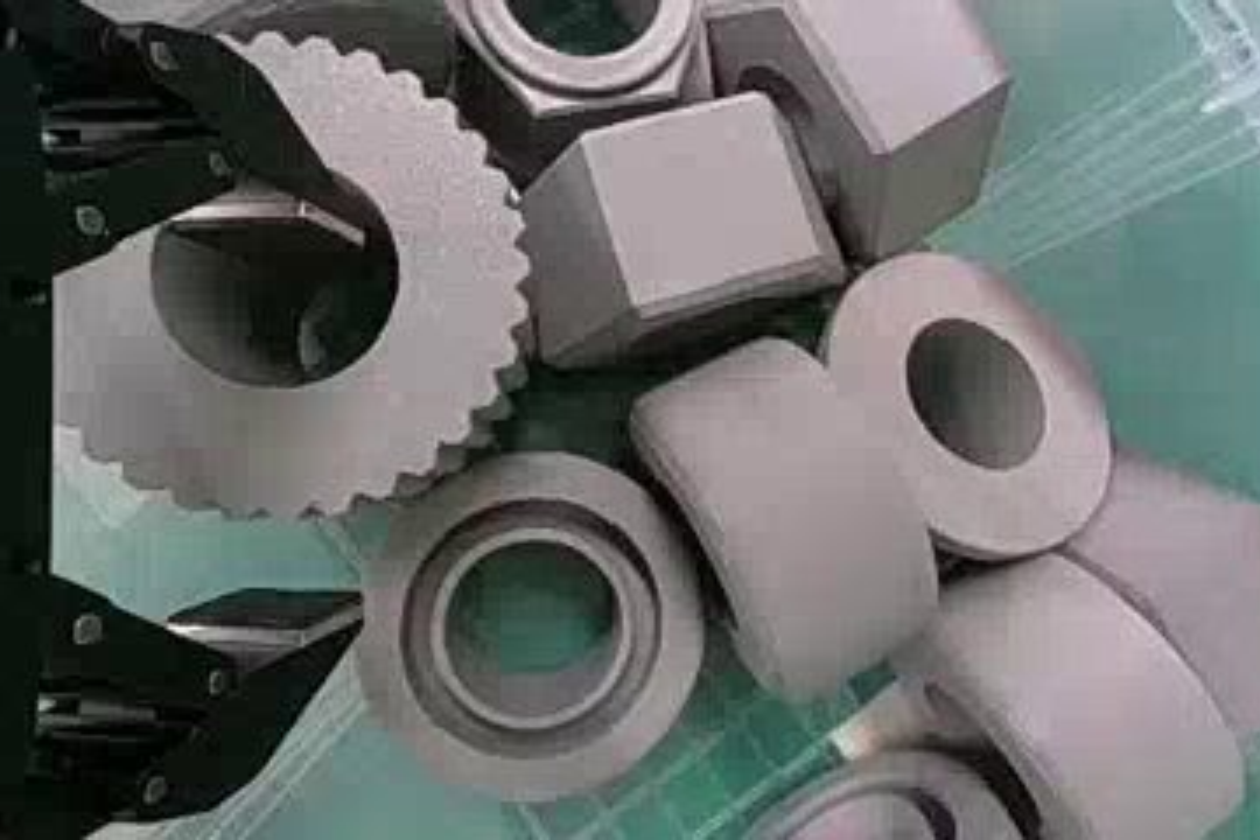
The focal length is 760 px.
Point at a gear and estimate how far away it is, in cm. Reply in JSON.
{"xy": [264, 428], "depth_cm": 16.6}
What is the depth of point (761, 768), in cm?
27.3
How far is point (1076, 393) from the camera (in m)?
0.23
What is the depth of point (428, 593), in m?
0.23
